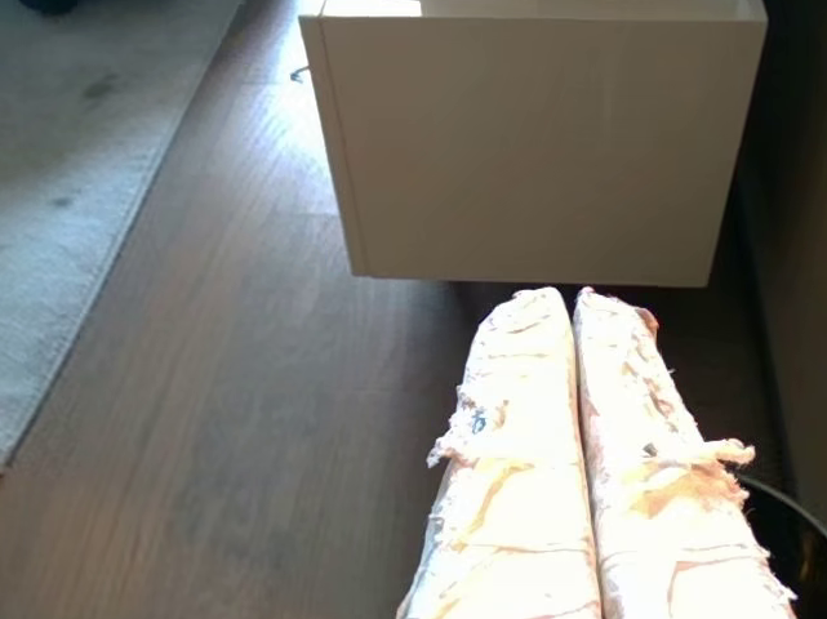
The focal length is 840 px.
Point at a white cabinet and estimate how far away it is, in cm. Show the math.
Position in the image: (539, 138)
Endpoints: (328, 157), (753, 86)
Span in the image = √((753 - 328)² + (157 - 86)²) = 431 px
Physical span ≈ 39.0 cm
Depth = focal length · physical span / span in the image = 840 · 39.0 / 431 = 76.0 cm
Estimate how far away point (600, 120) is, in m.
0.745
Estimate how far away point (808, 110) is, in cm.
81.9
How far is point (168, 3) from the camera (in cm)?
153.6
